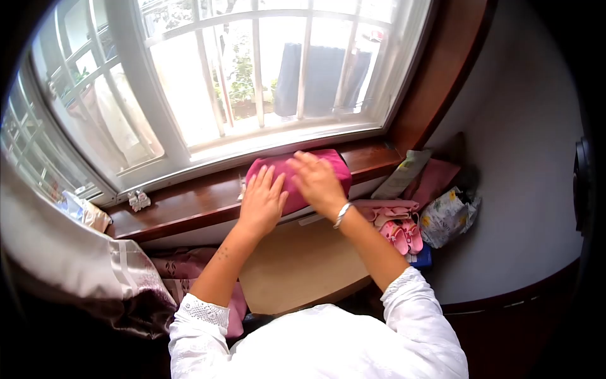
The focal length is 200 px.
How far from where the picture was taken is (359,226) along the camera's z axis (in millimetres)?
357

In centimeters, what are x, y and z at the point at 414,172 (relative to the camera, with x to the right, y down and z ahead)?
(41.6, -4.7, 58.1)

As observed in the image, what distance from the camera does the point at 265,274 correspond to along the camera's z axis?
520 mm

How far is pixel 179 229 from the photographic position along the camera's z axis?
40.3cm

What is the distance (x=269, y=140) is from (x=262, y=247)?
319mm

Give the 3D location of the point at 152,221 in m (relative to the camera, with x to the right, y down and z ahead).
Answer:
(-0.408, 0.101, 0.445)

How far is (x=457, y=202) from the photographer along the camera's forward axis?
0.488 m

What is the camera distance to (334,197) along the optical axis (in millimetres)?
390

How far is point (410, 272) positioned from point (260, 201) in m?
0.328

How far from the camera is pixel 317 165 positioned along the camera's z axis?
17.12 inches

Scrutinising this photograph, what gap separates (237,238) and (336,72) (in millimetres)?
584

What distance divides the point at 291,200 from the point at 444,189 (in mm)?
601

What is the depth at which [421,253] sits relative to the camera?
2.052 ft

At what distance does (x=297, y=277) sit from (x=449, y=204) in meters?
0.572

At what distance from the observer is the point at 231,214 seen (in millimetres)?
447

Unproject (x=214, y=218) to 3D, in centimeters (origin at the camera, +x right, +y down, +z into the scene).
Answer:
(-18.9, 7.7, 43.2)

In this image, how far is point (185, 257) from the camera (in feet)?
1.720
